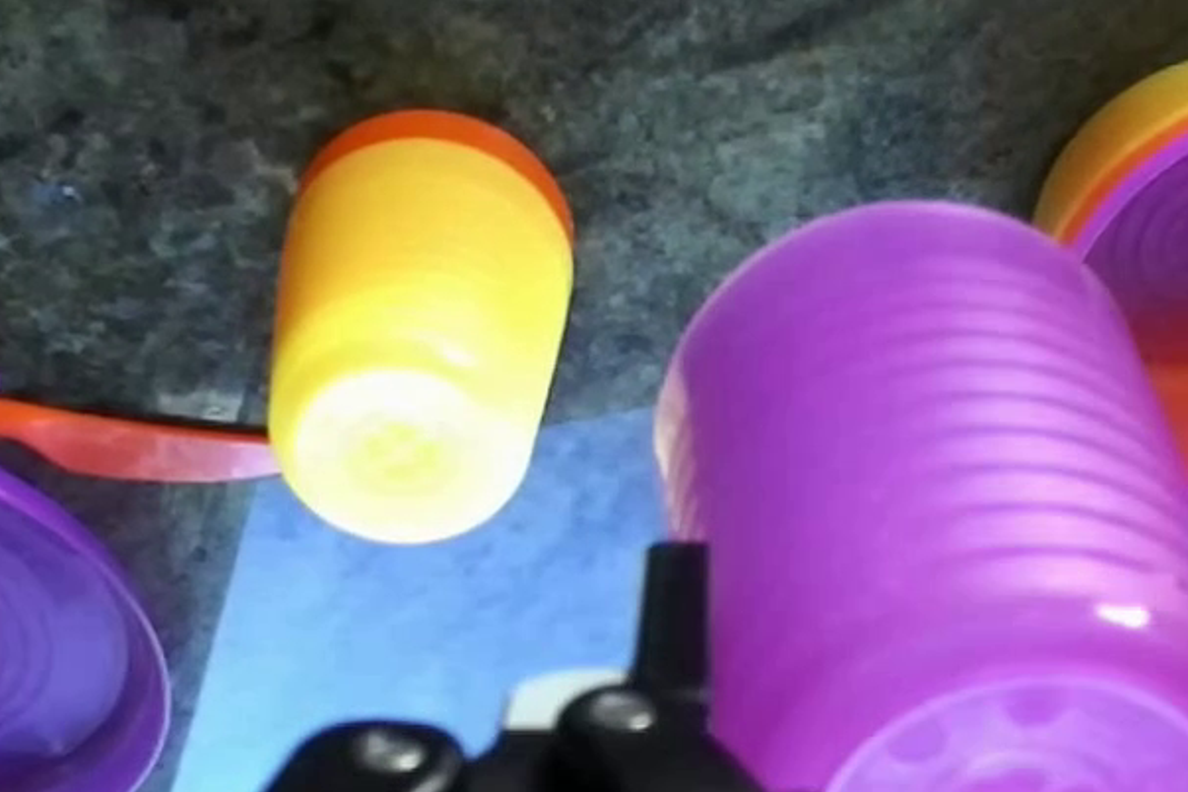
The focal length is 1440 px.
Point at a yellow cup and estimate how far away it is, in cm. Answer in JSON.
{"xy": [424, 255], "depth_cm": 32.9}
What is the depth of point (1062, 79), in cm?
38.8
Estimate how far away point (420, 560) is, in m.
0.47
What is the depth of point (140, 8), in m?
0.36
